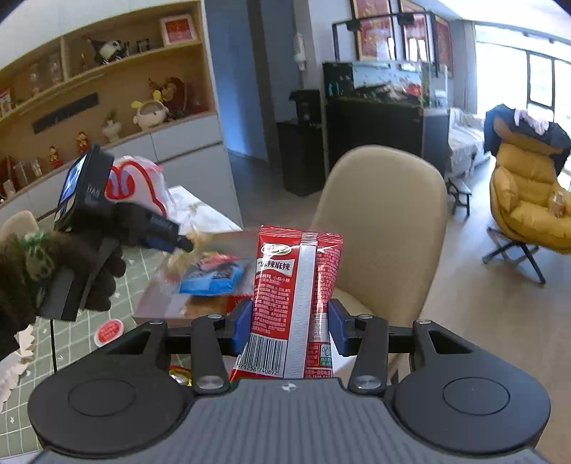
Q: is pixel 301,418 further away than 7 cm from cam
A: no
